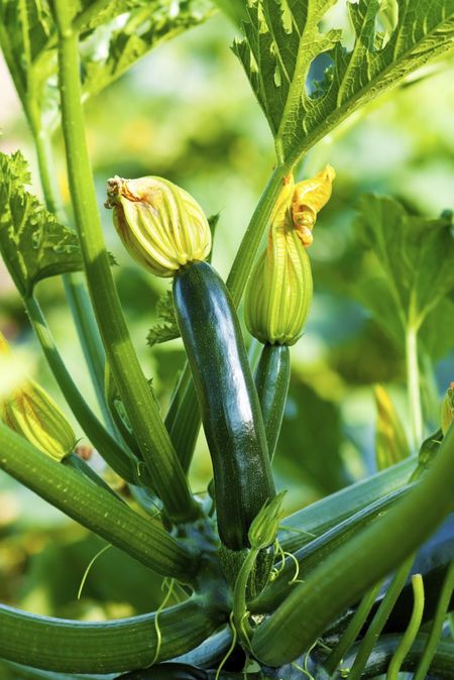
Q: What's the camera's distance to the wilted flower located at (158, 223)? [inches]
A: 38
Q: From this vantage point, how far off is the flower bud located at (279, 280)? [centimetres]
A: 101
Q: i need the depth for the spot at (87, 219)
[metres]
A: 0.95
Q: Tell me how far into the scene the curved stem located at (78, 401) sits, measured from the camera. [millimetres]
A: 1043
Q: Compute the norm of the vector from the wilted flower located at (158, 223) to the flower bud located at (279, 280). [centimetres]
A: 9
